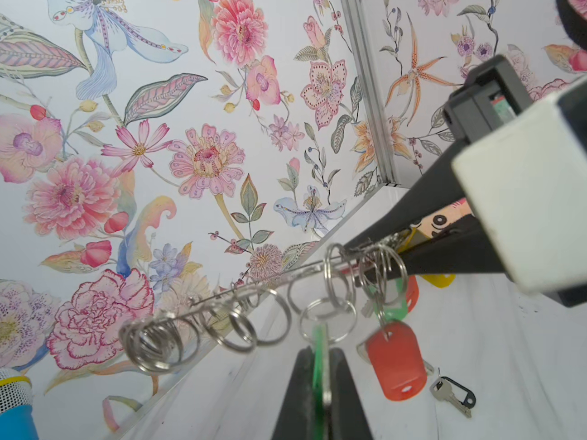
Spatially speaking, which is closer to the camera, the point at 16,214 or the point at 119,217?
the point at 16,214

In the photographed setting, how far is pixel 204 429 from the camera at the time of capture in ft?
1.630

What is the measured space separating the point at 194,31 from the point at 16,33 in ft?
0.804

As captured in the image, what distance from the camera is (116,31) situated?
488 millimetres

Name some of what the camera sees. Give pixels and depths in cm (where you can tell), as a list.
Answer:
- orange-red-tagged key (396, 365)
- green-tagged key (317, 367): 8.8 cm

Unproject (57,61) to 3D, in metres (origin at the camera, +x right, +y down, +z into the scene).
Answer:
(-0.336, -0.215, 0.456)

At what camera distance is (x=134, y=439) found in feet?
1.750

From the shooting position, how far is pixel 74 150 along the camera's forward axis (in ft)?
1.606

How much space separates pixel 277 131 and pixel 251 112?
7.5cm

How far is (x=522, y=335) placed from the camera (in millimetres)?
411

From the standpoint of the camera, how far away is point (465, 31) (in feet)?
1.929

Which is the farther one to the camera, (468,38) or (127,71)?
(468,38)

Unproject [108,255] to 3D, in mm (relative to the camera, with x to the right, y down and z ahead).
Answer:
(-302, 52, 543)

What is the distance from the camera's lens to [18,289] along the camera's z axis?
0.482m

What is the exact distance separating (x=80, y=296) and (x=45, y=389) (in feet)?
0.436

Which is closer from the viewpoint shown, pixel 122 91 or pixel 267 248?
pixel 122 91

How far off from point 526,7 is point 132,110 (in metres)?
0.723

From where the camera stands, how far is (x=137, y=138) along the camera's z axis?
53.7 cm
